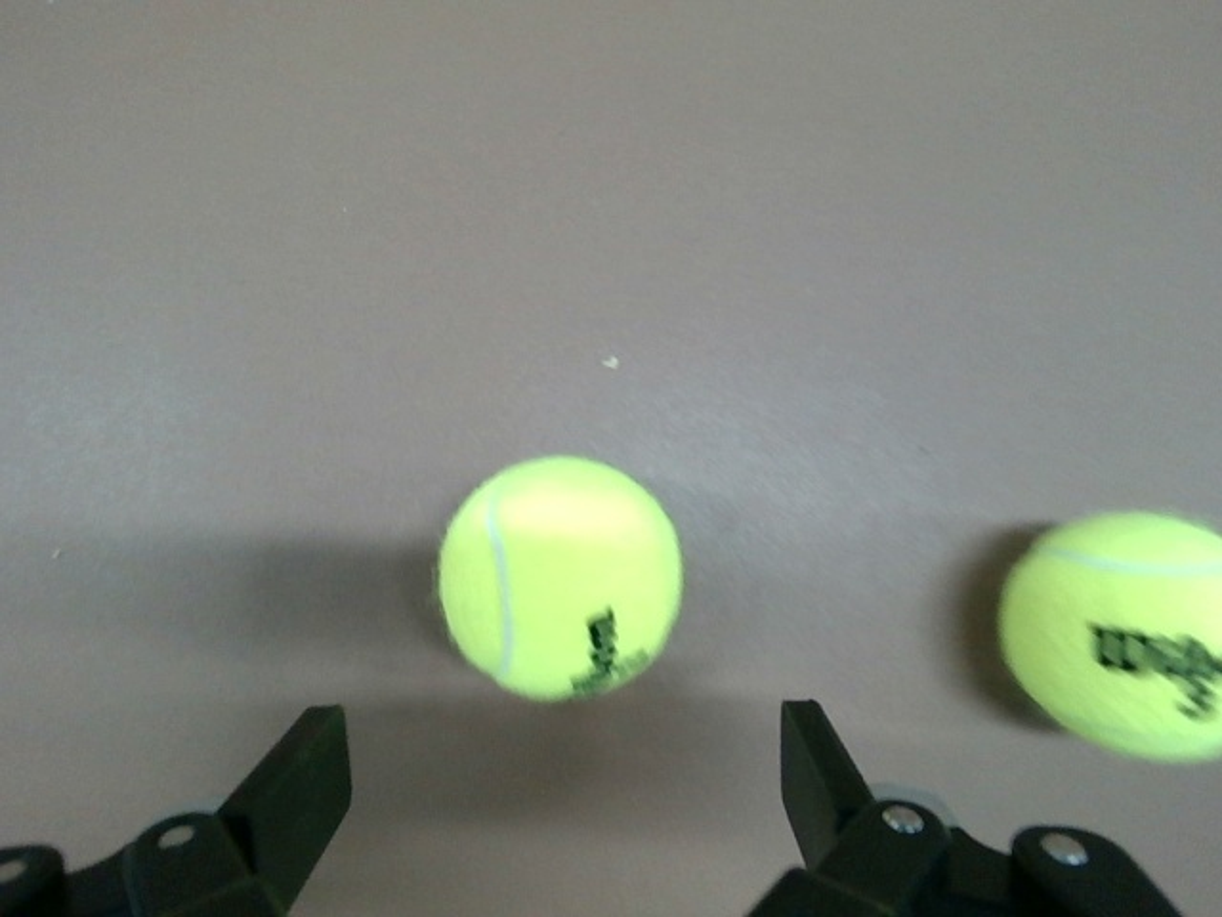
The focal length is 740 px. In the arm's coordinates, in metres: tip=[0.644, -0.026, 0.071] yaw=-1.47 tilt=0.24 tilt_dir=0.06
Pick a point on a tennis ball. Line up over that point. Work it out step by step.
Tennis ball: at (562, 562)
Where the gripper would land: (571, 704)
Offset right in the picture ≈ -0.001 m
Offset up in the picture ≈ 0.037 m
Picture right, in the arm's axes = (cos(yaw), sin(yaw)) = (cos(-1.47), sin(-1.47)) = (0.101, -0.995)
Picture up, in the arm's axes = (-sin(yaw), cos(yaw)) = (0.995, 0.101)
Move = offset right * picture right + offset up * picture up = -0.001 * (0.101, -0.995) + 0.037 * (0.995, 0.101) = (0.037, 0.005) m
New position = tip + move = (0.644, -0.026) + (0.037, 0.005) = (0.681, -0.021) m
Length of the move = sqrt(0.037^2 + 0.005^2) = 0.037 m
Lined up before moving (within 0.02 m)? 0.037 >= 0.02, so no
